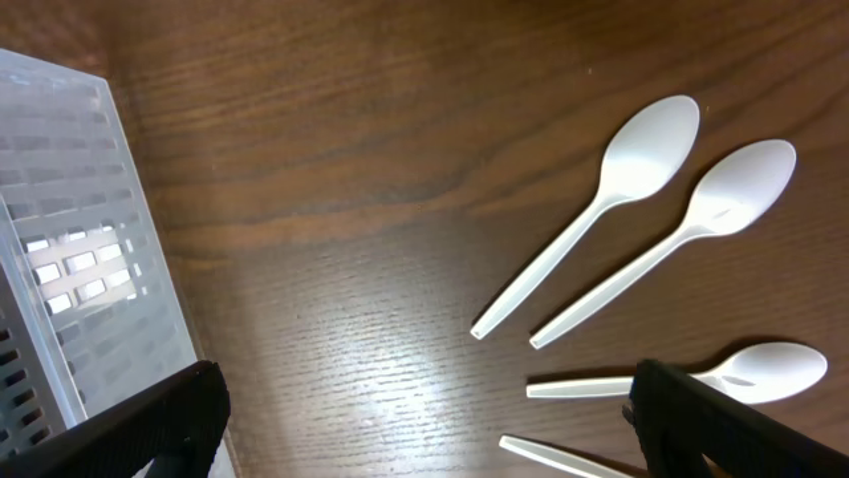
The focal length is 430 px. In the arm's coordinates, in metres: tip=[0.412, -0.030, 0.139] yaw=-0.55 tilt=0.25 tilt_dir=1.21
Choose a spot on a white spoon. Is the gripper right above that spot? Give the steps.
White spoon: pixel (650, 146)
Where the gripper would land: (434, 251)
Offset right in the picture ≈ 0.109 m
Offset up in the picture ≈ 0.058 m
Picture right, in the arm's axes = (cos(yaw), sin(yaw)) = (cos(-0.55), sin(-0.55)) = (0.853, -0.523)
Picture up, in the arm's axes = (-sin(yaw), cos(yaw)) = (0.523, 0.853)
Move = offset right × picture right + offset up × picture up = 0.109 × (0.853, -0.523) + 0.058 × (0.523, 0.853) = (0.123, -0.008) m
Target = tip + move = (0.412, -0.030) + (0.123, -0.008) = (0.535, -0.038) m
Distance to move = √(0.123² + (-0.008)²) = 0.123 m
Lined up (within 0.02 m)? 0.123 ≥ 0.02, so no
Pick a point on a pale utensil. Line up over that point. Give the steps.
Pale utensil: pixel (774, 369)
Where the gripper would land: (434, 251)
Offset right in the picture ≈ 0.191 m
Offset up in the picture ≈ -0.063 m
Picture right, in the arm's axes = (cos(yaw), sin(yaw)) = (cos(-0.55), sin(-0.55)) = (0.853, -0.523)
Picture up, in the arm's axes = (-sin(yaw), cos(yaw)) = (0.523, 0.853)
Move = offset right × picture right + offset up × picture up = 0.191 × (0.853, -0.523) + (-0.063) × (0.523, 0.853) = (0.130, -0.154) m
Target = tip + move = (0.412, -0.030) + (0.130, -0.154) = (0.542, -0.184) m
Distance to move = √(0.130² + (-0.154)²) = 0.202 m
Lined up before moving (within 0.02 m)? 0.202 ≥ 0.02, so no
